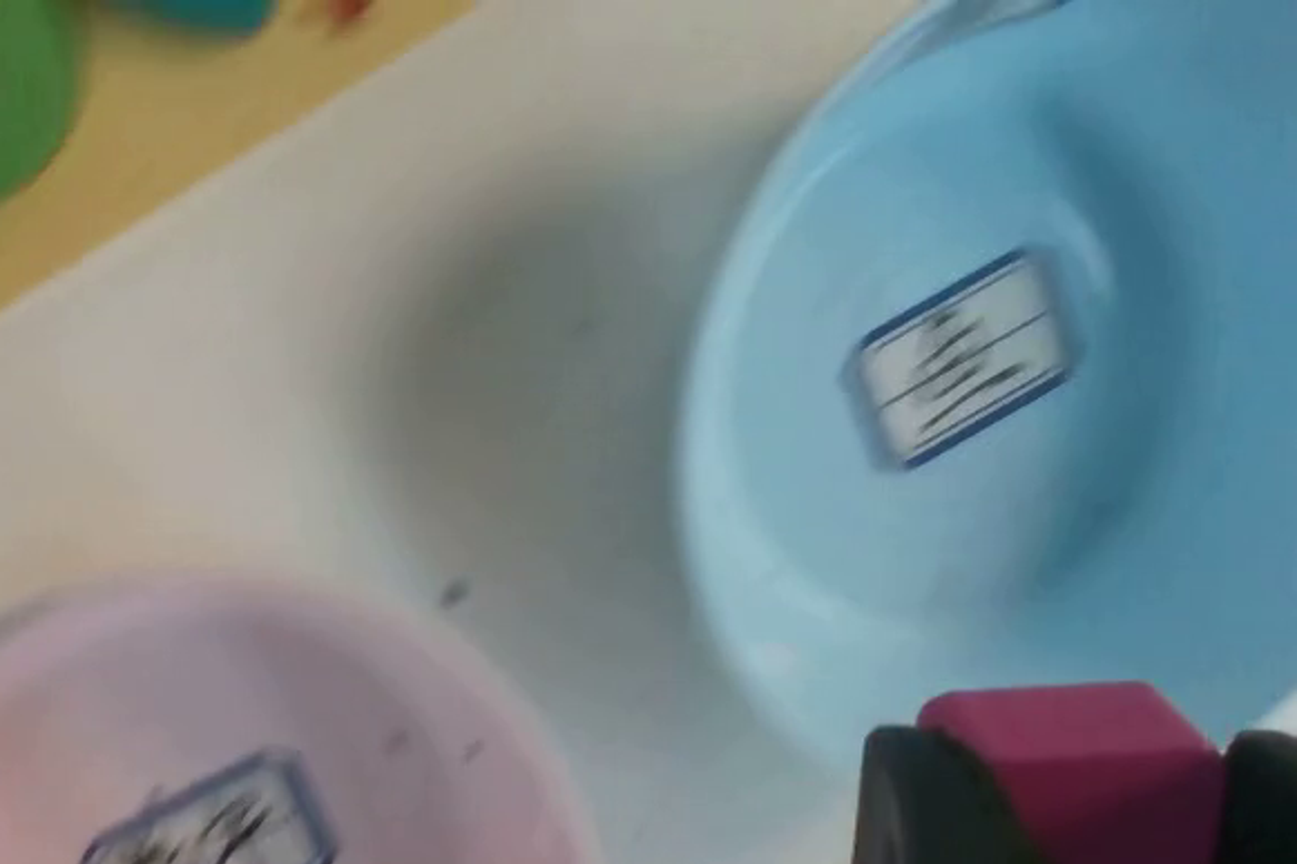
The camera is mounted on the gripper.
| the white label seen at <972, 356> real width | 2.6cm |
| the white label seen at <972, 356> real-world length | 3.9cm |
